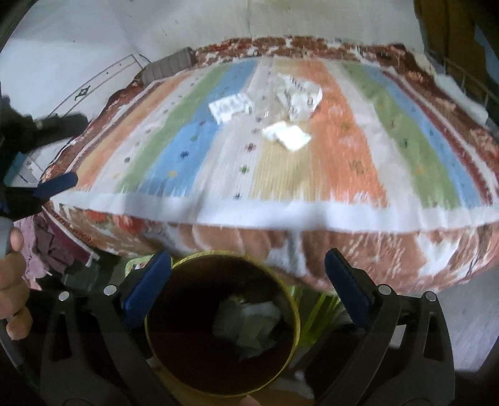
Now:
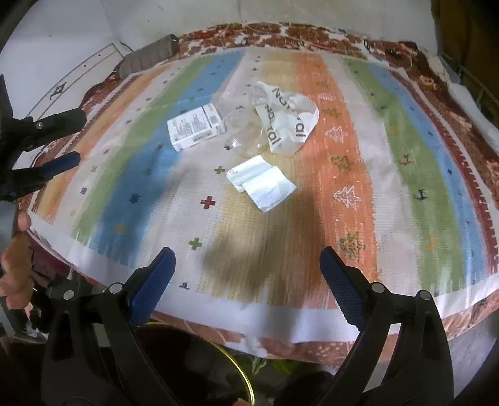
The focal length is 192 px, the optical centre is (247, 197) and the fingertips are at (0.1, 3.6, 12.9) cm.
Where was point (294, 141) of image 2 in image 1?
[307, 110]
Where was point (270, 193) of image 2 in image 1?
[294, 139]
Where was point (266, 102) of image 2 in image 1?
[284, 88]
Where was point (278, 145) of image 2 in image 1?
[295, 115]
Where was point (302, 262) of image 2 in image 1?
[324, 174]
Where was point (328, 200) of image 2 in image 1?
[335, 143]
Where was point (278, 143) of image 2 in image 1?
[296, 114]
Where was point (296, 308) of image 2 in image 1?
[326, 200]
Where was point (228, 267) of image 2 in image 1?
[271, 180]
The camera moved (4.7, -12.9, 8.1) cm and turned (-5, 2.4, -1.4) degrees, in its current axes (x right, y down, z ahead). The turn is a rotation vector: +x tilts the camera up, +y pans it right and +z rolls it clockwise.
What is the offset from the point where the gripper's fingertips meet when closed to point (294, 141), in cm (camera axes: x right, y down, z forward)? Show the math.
Match in image 1: (307, 110)
Lens distortion: too large to triangulate
Estimated depth: about 26.8 cm
Right of the camera: about 6.9 cm
Down from the camera: about -8.3 cm
From the fingertips = (right, down, depth) - fingertips = (6.9, -8.3, 26.8) - (0.1, 3.6, 12.9) = (6.8, -11.9, 13.9) cm
Would the fingertips close on that exact spot? no
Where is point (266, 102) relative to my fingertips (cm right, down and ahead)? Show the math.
Match in image 1: (284, 88)
Lens distortion: too large to triangulate
Estimated depth: about 29.7 cm
Right of the camera: about 3.1 cm
Down from the camera: about -16.1 cm
From the fingertips = (right, down, depth) - fingertips = (3.1, -16.1, 29.7) - (0.1, 3.6, 12.9) = (3.0, -19.7, 16.8) cm
Would the fingertips close on that exact spot? no
